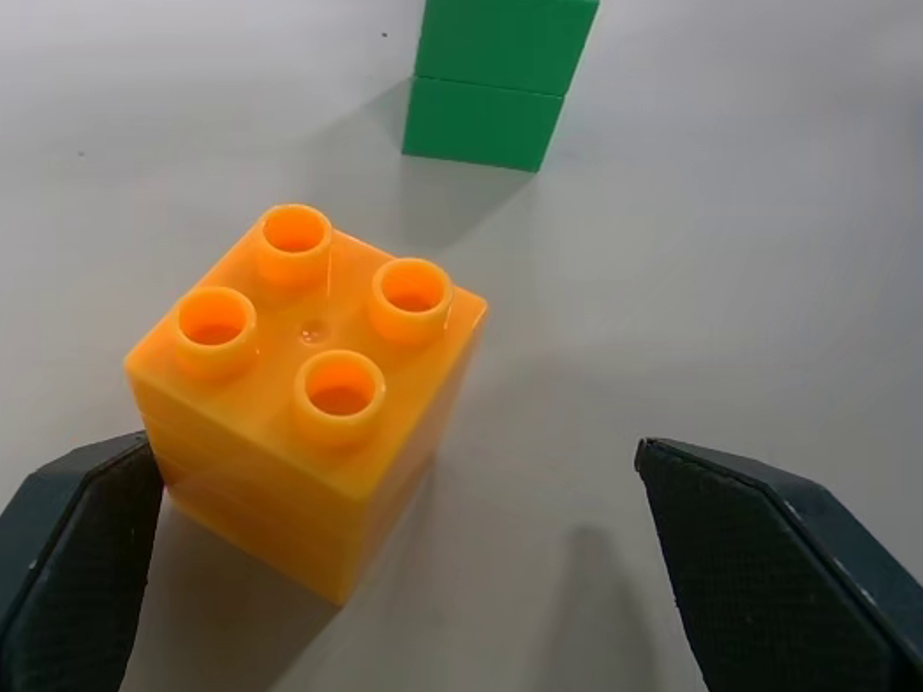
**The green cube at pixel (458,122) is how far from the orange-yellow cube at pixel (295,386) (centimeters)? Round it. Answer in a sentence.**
Taking depth into account, the orange-yellow cube at pixel (295,386) and the green cube at pixel (458,122) are 10 cm apart.

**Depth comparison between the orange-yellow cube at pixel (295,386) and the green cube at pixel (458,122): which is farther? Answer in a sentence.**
Given the orange-yellow cube at pixel (295,386) and the green cube at pixel (458,122), the farther one from the lens is the green cube.

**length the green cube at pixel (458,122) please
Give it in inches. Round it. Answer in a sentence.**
Based on the photo, the length of the green cube at pixel (458,122) is estimated at 1 in.

